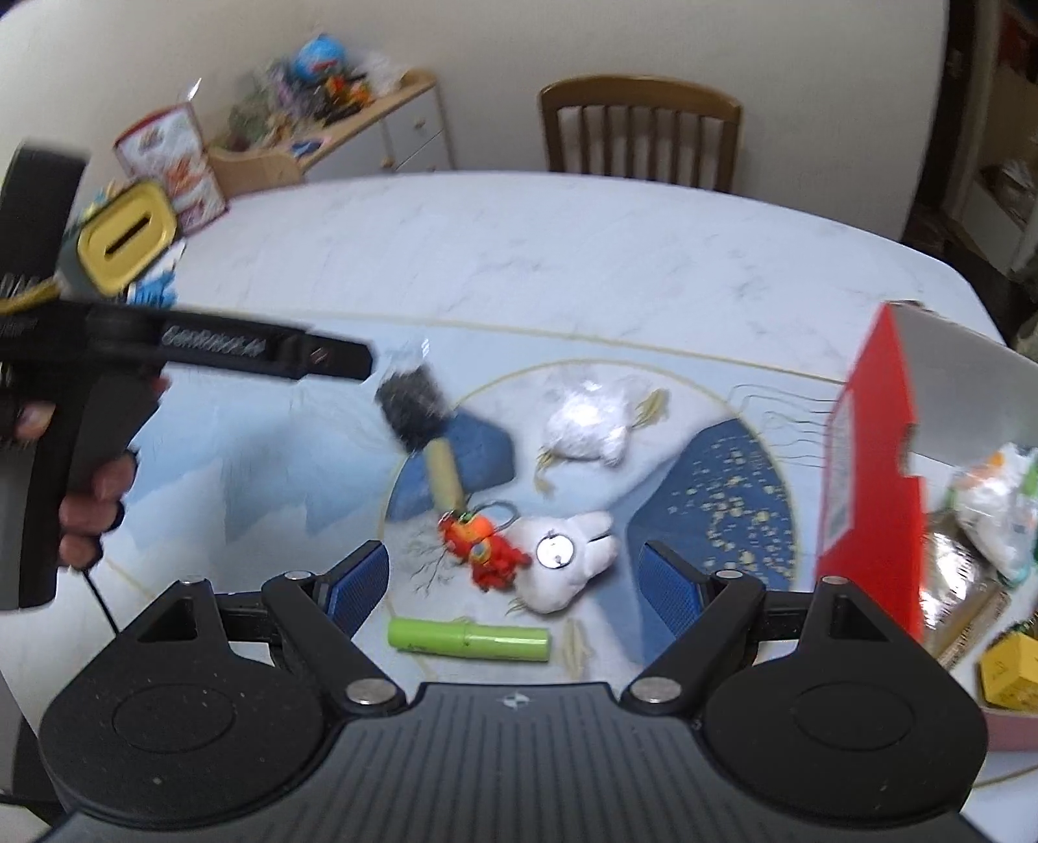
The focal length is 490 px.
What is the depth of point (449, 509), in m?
0.263
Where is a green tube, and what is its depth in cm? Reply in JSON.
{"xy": [468, 639], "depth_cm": 22.1}
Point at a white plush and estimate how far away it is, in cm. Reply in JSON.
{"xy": [568, 565], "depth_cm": 23.0}
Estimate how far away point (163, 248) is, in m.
0.596
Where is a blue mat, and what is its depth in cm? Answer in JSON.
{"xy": [260, 454], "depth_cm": 32.8}
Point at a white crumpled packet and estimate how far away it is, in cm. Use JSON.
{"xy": [588, 425], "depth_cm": 28.9}
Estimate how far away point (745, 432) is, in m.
0.294
